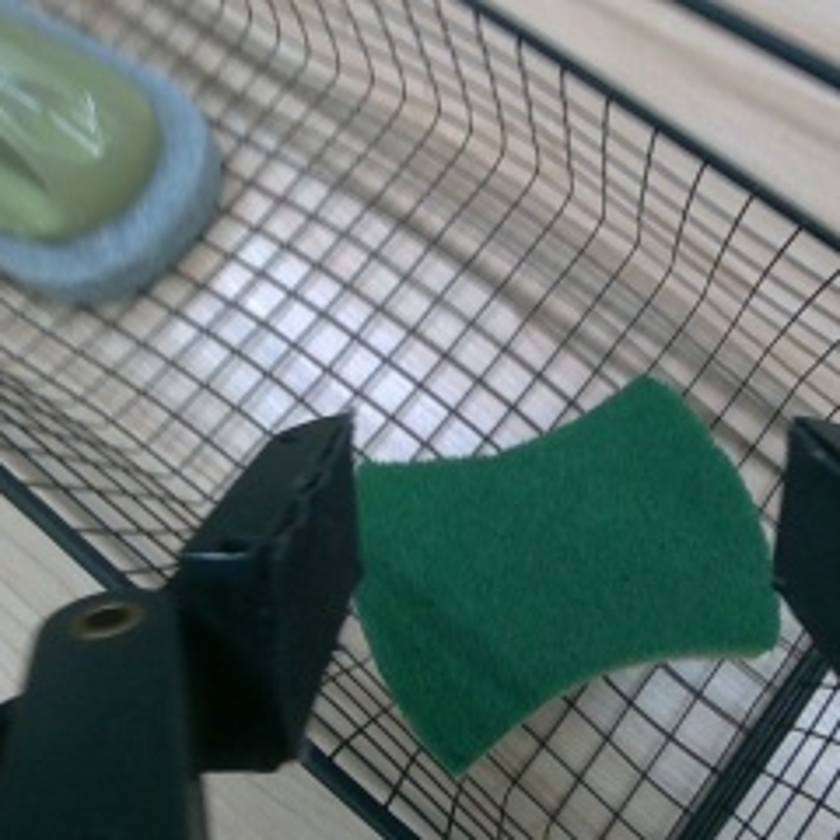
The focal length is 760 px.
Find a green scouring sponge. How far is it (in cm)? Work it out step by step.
Pixel: (568, 565)
Opposite edges: (369, 637), (742, 486)
Apparent size = sqrt((742 - 369)^2 + (637 - 486)^2) = 402 px
True size ≈ 9.8 cm
Depth = focal length * true size / apparent size = 760 * 9.8 / 402 = 18.5 cm
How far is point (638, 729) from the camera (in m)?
0.20
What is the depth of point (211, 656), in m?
0.07
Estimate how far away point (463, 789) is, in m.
0.20
